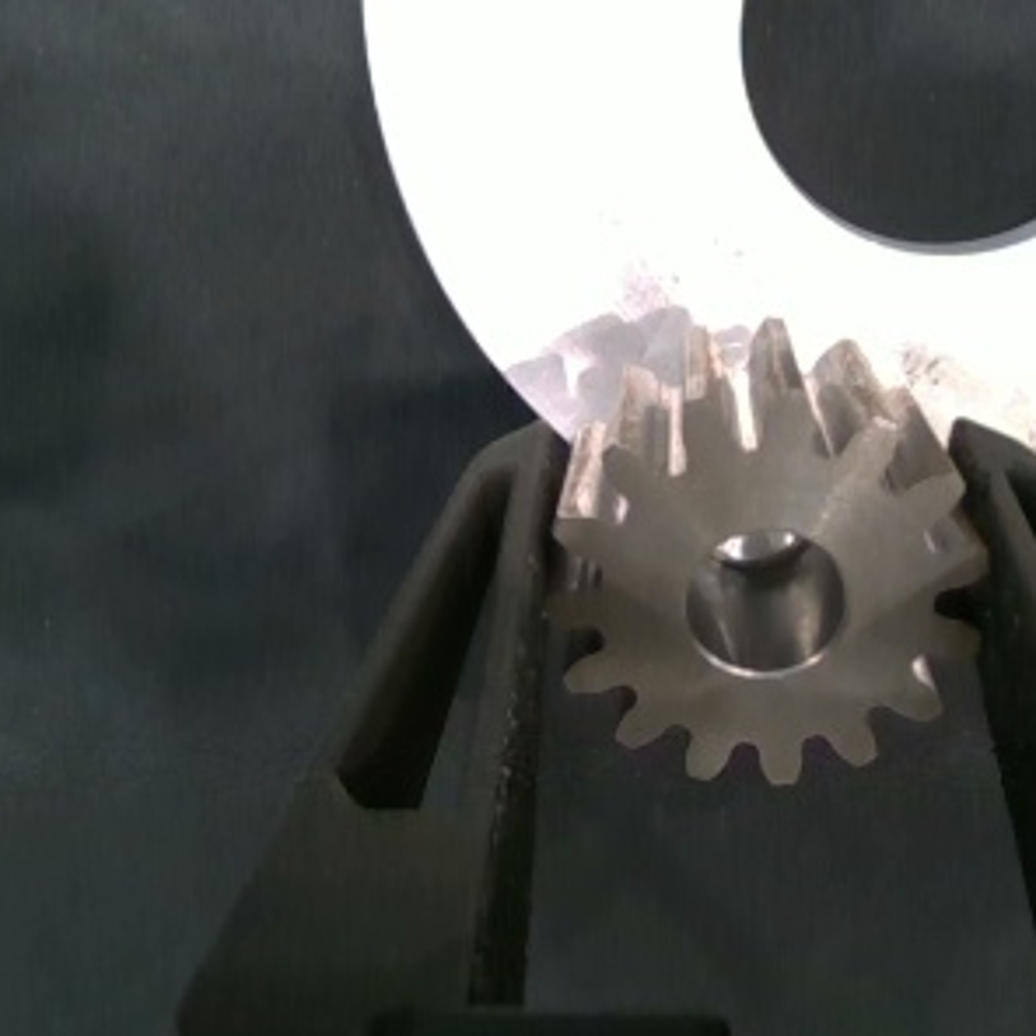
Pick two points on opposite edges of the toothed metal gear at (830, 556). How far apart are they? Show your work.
Actual size ≈ 3.9 cm
Edges: (559, 538), (981, 567)
Size in pixels = √((981 − 559)² + (567 − 538)²) = 423 px
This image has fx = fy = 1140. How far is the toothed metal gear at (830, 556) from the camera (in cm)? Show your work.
Distance from the camera = focal length × actual size / size in pixels = 1140 × 3.9 / 423 = 10.5 cm
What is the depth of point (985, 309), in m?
0.14
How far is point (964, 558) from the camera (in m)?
0.10
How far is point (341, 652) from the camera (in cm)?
17.7
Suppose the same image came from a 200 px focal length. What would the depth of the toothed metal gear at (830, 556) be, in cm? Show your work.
Distance from the camera = focal length × actual size / size in pixels = 200 × 3.9 / 423 = 1.8 cm
